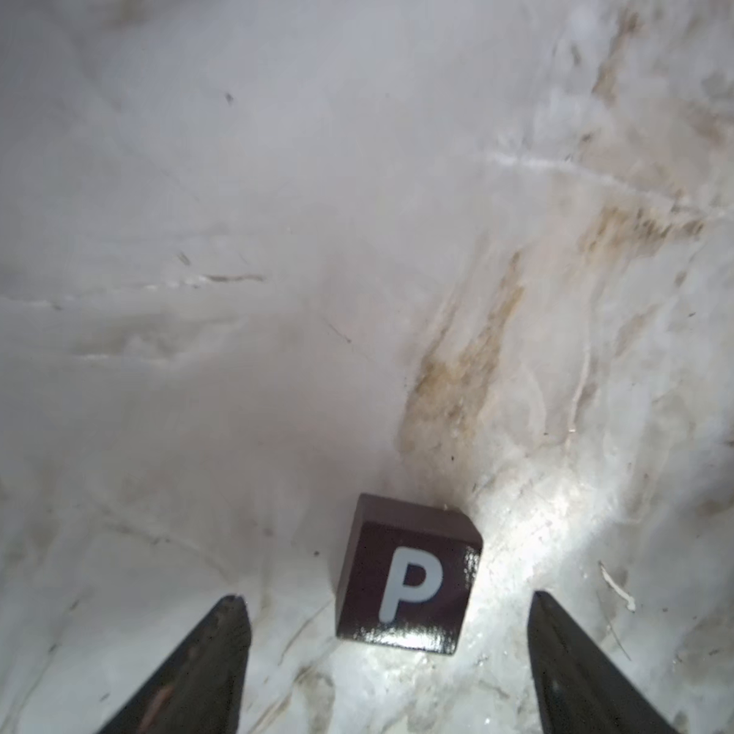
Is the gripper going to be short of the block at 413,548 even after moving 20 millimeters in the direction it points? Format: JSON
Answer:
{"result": false}
